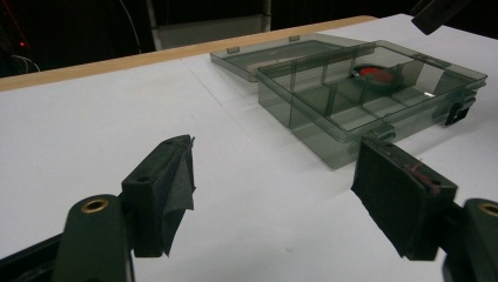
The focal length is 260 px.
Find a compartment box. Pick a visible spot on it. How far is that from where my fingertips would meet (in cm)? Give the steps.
Where the fingertips would meet: at (271, 158), depth ≈ 11.4 cm
Compartment box: at (372, 89), depth ≈ 28.2 cm
Forward = object depth − fingertip depth = 28.2 − 11.4 = 16.8 cm
Right of the fingertips ≈ 12.8 cm
Down from the fingertips ≈ -6.5 cm
Total distance = √(forward² + right² + down²) = √(16.8² + 12.8² + (-6.5)²) = 22.1 cm
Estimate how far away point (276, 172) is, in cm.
21.1
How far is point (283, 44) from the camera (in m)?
0.43
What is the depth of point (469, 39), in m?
0.47
